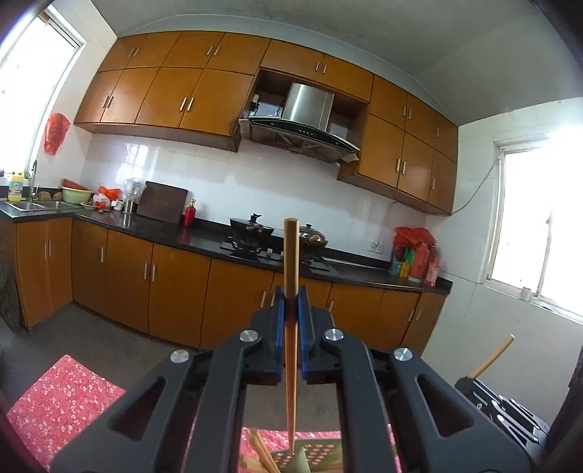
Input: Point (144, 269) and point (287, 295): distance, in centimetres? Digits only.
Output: 141.9
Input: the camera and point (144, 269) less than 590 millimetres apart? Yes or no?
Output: No.
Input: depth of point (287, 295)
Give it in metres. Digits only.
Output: 0.108
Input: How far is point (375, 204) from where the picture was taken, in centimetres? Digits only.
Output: 200.9
